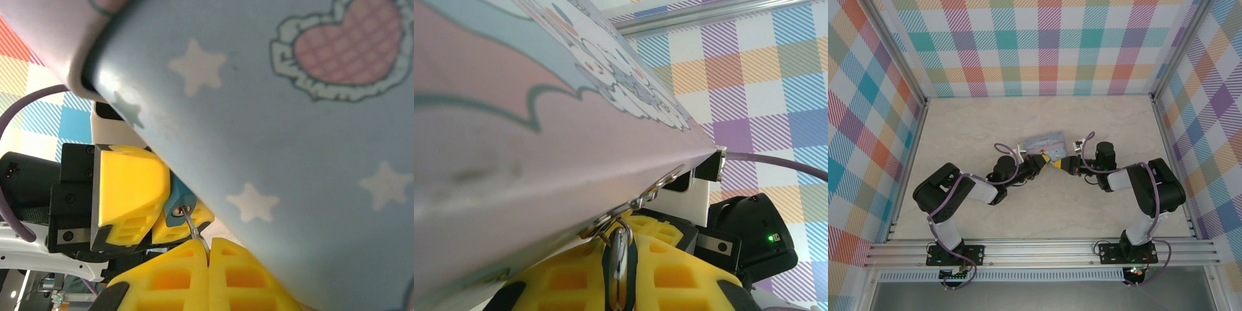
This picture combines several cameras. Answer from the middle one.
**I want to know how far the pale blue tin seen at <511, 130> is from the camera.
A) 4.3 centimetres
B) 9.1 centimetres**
A)

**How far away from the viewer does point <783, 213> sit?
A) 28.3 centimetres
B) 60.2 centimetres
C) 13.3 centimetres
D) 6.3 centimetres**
B)

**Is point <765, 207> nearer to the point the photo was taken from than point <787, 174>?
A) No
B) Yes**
B)

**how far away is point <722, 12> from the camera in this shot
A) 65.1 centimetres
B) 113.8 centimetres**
A)

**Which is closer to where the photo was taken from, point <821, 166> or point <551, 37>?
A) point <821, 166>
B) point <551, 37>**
B)

